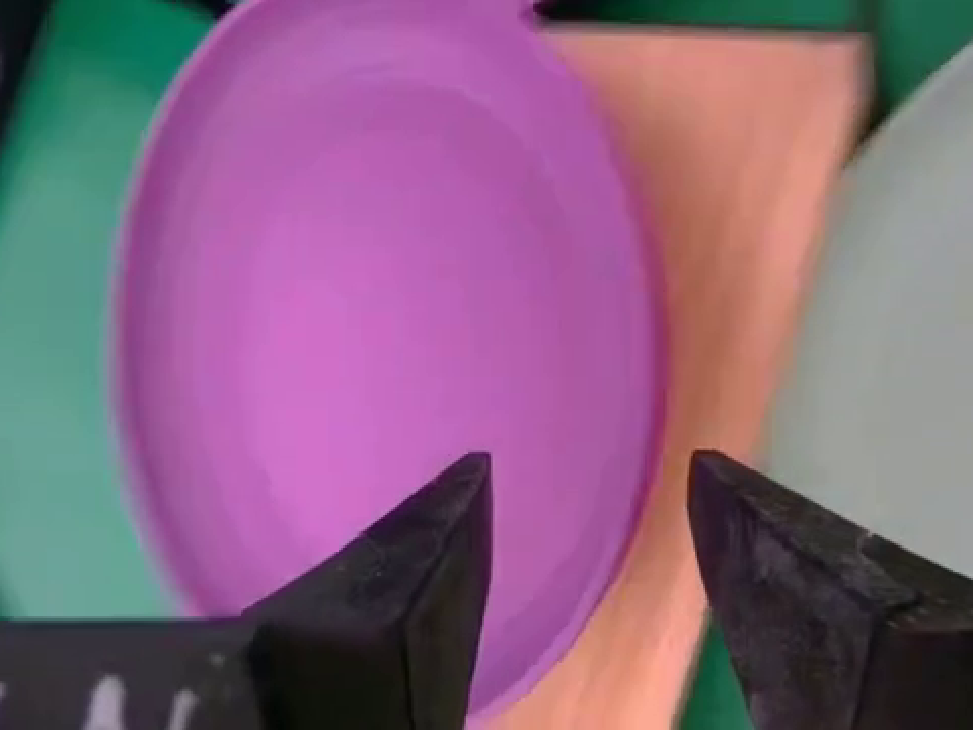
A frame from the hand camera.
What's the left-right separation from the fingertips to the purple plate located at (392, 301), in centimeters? left: 5.1cm
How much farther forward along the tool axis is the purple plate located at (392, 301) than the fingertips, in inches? roughly 3.2in
